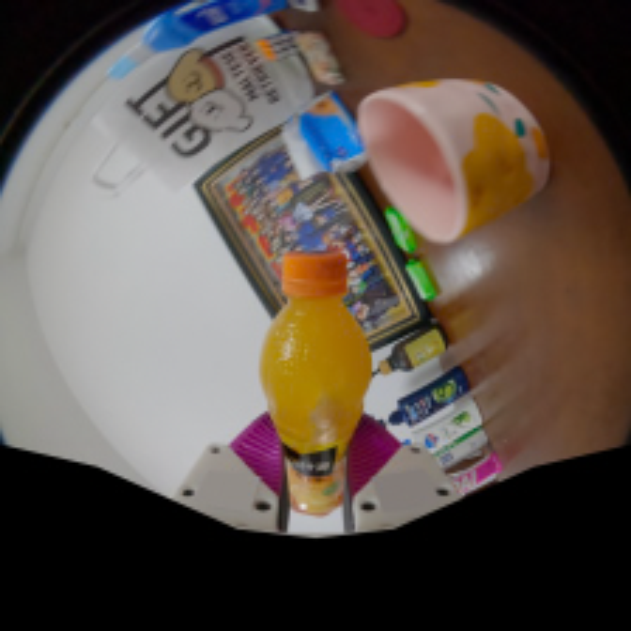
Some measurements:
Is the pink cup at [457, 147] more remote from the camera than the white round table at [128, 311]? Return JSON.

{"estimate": false}

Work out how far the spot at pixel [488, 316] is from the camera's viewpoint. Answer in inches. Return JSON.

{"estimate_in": 10.8}

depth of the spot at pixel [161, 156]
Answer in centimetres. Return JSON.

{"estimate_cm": 32.1}

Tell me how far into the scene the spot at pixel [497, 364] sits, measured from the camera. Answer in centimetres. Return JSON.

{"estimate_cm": 30.0}

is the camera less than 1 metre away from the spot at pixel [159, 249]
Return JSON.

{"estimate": true}

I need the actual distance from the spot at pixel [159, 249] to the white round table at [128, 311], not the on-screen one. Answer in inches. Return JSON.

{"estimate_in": 11.0}

